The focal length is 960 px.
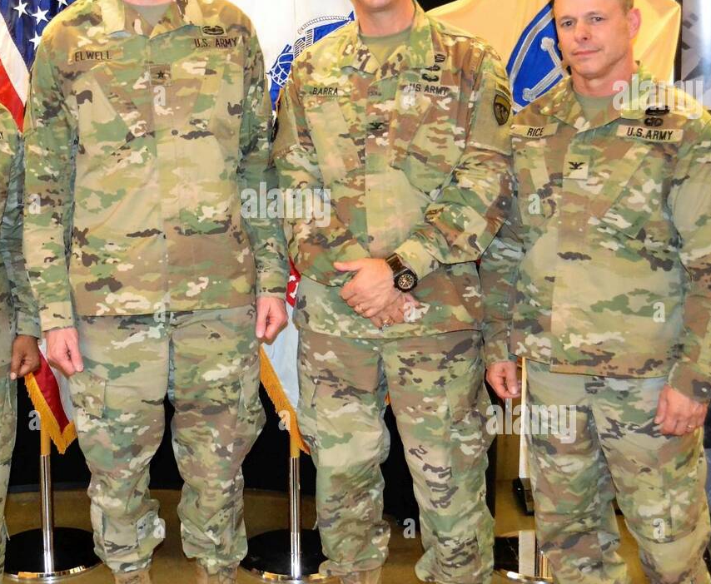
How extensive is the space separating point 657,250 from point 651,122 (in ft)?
1.01

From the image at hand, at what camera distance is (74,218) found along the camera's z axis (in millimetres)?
2381

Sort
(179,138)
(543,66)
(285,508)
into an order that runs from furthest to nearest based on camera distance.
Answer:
(285,508), (543,66), (179,138)

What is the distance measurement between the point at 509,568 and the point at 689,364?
1.37 meters

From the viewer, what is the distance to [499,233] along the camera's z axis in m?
2.53

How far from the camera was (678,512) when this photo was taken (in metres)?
2.36

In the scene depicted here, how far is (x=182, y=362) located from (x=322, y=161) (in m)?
0.63

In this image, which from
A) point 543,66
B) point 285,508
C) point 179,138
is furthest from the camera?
point 285,508

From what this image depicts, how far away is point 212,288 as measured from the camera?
7.82ft

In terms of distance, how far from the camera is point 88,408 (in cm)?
237

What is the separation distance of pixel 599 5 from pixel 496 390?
0.99 metres

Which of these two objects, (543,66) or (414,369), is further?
(543,66)

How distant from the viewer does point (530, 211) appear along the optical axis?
244cm

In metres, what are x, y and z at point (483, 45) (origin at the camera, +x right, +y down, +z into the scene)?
(0.33, -0.64, 2.48)

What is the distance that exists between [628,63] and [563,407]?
0.86 meters

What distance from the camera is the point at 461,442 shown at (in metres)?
2.46

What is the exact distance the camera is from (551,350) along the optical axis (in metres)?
2.40

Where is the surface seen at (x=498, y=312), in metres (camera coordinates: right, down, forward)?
(0.37, 0.05, 2.51)

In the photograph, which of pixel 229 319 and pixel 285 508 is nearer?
pixel 229 319

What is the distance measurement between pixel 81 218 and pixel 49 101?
1.00ft

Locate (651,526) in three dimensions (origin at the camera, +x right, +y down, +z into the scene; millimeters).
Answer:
(702, 557, 2368)

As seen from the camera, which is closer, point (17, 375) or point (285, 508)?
point (17, 375)

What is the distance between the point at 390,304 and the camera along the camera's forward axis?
2.38 m
